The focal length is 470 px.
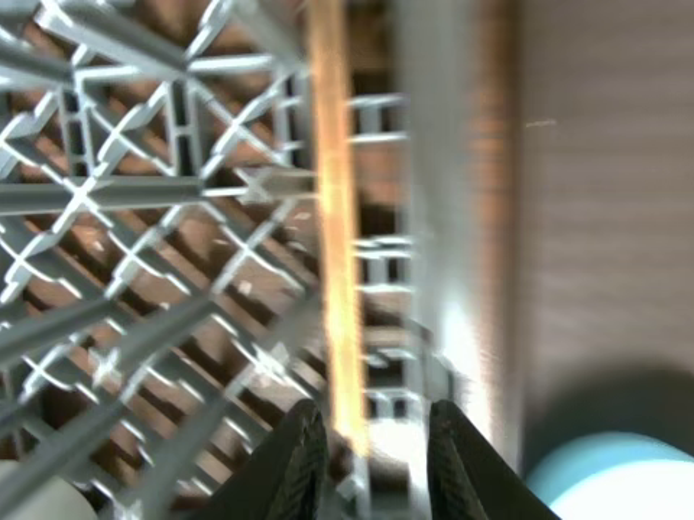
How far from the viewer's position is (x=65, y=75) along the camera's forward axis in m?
0.20

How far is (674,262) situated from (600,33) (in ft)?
0.35

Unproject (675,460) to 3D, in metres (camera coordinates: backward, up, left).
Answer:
(-0.180, -0.080, -0.132)

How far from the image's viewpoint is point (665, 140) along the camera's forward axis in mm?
195

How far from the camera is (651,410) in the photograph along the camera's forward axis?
0.712ft

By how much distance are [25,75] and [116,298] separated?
0.10 meters

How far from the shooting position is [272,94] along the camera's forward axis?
0.20m

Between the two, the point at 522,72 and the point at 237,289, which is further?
the point at 237,289

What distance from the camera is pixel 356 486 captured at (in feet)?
0.75

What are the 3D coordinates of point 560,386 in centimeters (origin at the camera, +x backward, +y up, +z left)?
(-22.0, -6.1, -10.2)

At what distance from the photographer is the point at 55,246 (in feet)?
0.74

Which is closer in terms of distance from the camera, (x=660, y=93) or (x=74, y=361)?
(x=660, y=93)

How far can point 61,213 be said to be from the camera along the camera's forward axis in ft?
0.71

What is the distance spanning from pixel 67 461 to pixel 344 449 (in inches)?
4.70

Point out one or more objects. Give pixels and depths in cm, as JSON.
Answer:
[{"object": "wooden chopsticks", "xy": [336, 260], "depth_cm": 20.2}]

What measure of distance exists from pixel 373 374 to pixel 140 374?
11.5cm

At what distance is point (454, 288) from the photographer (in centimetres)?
21.6

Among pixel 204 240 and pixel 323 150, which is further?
pixel 204 240
